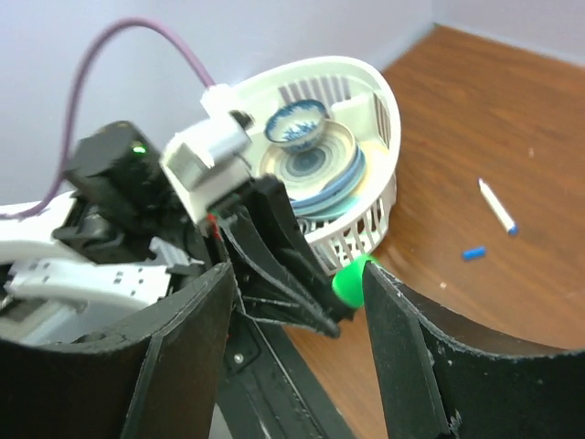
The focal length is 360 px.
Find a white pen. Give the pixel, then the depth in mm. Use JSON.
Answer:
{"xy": [496, 205], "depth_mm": 549}

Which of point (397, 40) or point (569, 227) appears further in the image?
point (397, 40)

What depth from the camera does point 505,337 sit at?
75 millimetres

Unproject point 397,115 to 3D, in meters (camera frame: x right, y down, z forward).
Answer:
(0.139, -0.156, 0.512)

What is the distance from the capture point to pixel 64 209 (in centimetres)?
34.7

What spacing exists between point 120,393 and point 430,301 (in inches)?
3.10

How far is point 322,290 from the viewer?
10.62 inches

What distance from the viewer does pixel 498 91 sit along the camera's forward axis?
673mm

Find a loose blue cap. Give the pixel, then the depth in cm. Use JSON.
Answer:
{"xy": [473, 254], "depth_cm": 52.2}

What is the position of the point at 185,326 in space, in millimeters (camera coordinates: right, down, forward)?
(-27, 24, 86)

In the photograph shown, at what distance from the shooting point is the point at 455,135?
2.148 feet

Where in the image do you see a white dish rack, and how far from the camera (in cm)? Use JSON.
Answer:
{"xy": [388, 110], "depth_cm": 53.4}

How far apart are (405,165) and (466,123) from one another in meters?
0.140

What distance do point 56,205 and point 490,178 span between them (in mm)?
604

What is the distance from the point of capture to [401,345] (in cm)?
9.2

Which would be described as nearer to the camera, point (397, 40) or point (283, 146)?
point (283, 146)

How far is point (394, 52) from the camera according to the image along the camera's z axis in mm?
844

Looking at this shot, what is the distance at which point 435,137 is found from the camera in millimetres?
670

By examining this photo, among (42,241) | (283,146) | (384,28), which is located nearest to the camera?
(42,241)

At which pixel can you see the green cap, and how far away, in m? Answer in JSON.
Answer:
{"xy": [347, 284], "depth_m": 0.229}

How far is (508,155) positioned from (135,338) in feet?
2.173
